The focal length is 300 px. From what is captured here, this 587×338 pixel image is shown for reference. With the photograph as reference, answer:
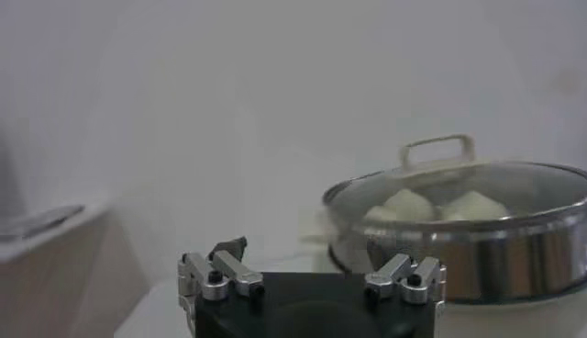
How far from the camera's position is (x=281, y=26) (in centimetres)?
68.3

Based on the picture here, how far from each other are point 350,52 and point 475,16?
0.991 ft

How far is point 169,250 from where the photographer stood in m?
0.74

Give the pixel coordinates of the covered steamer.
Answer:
(478, 253)

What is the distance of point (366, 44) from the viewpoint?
2.277 ft

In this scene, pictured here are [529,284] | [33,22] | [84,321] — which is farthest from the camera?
[84,321]

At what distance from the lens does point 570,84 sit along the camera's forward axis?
0.72 metres

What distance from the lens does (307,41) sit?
0.69 meters

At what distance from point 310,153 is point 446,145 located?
1.085 feet

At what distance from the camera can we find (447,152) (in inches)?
28.77

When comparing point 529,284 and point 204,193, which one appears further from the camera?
point 204,193

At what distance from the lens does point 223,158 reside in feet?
2.34

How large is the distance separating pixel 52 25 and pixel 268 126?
52.9 centimetres

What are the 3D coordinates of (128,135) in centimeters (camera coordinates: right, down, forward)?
(-38.8, -8.1, 70.0)

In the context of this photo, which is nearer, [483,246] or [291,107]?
[483,246]

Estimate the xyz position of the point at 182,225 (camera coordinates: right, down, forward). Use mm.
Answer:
(-274, 133, 730)

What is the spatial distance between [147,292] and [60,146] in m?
0.41

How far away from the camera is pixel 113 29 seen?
67.2 centimetres
